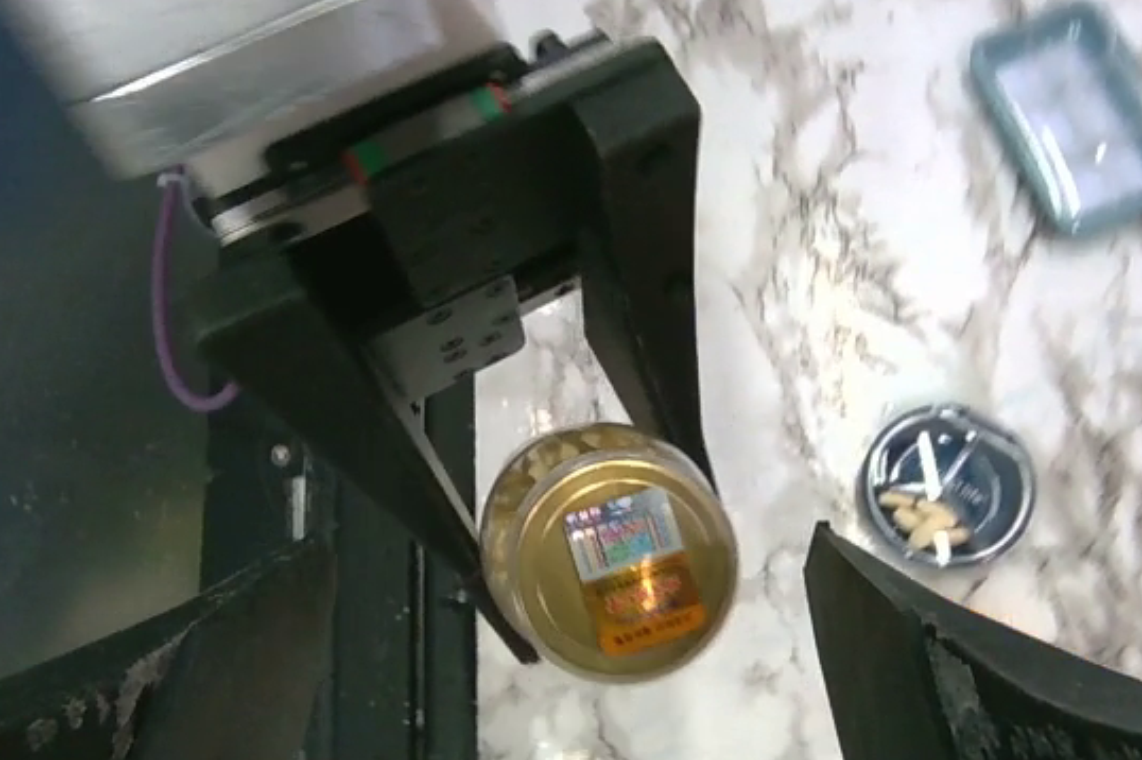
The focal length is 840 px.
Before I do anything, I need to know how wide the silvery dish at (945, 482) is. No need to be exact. 7 cm
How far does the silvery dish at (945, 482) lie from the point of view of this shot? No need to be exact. 38 cm
